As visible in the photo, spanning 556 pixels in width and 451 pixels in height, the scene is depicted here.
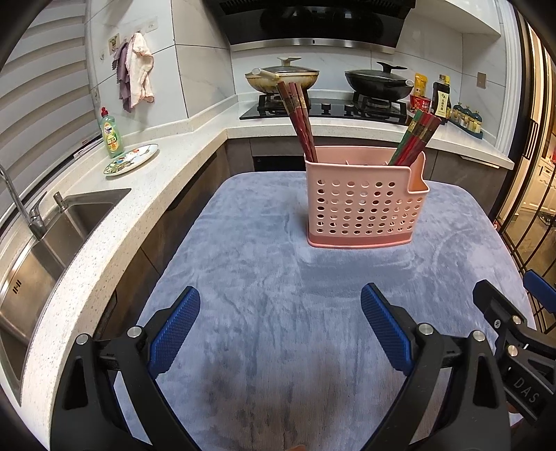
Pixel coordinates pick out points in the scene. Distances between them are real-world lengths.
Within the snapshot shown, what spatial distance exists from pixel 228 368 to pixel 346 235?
0.251 m

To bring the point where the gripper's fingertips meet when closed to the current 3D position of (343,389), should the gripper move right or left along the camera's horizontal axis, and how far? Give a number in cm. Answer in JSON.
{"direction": "right", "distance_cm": 7.1}

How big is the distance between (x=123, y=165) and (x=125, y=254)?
40.5 cm

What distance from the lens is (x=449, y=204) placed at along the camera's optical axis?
15.15 inches

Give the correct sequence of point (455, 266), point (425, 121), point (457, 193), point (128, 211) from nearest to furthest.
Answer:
point (425, 121) → point (455, 266) → point (128, 211) → point (457, 193)

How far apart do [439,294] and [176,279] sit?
0.407 meters

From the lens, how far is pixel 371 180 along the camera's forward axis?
0.246 m

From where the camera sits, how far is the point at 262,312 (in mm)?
262

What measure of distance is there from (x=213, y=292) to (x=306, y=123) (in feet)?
0.888

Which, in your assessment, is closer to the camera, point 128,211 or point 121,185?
point 128,211

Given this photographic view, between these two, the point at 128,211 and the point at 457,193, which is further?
the point at 457,193

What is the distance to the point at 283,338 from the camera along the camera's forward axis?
0.764 feet

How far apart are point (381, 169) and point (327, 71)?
1071 mm

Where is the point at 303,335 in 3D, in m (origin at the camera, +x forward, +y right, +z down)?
(0.234, 0.030, 0.134)

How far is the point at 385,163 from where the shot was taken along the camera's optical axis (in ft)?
0.941

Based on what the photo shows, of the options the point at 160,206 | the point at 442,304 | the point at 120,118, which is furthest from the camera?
the point at 120,118

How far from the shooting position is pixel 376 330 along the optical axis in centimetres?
8.9

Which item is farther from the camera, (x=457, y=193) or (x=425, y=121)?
(x=457, y=193)

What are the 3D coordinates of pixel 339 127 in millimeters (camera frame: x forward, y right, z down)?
(628, 198, -318)

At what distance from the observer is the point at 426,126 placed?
7.82 inches

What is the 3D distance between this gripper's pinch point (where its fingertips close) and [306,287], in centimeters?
16.7

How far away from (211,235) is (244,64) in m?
1.109

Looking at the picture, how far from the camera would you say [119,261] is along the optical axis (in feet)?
0.894

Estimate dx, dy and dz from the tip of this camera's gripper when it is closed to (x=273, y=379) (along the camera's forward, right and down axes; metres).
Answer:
(0.065, -0.006, 0.139)

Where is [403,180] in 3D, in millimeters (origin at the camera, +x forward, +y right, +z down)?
(241, 162, -59)

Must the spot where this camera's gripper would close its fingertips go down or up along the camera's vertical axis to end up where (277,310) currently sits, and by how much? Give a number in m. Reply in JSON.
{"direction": "down", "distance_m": 0.076}

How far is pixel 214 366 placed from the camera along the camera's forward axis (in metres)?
0.208
